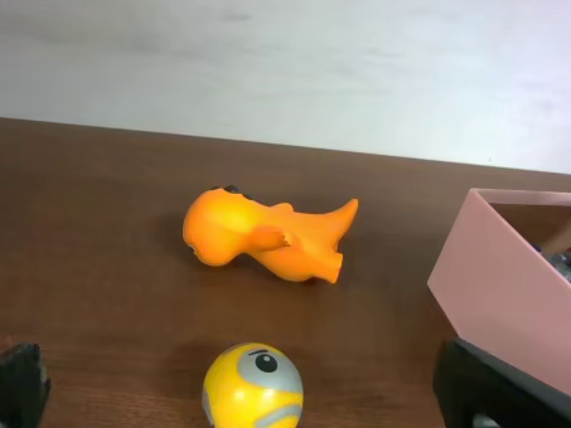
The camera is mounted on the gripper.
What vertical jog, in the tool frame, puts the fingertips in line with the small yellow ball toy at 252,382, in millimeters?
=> You'd move 98 millimeters down.
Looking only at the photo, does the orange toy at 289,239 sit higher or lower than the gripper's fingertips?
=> The orange toy at 289,239 is higher in the photo.
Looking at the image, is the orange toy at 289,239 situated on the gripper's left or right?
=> Right, that's it.
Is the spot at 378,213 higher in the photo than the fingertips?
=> Yes.
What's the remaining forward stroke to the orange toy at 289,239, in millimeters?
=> About 213 millimeters.
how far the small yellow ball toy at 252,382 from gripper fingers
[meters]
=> I estimate 0.129 meters.
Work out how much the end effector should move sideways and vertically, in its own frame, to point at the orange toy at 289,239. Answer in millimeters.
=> It's 35 millimeters right and 86 millimeters down in the gripper's frame.
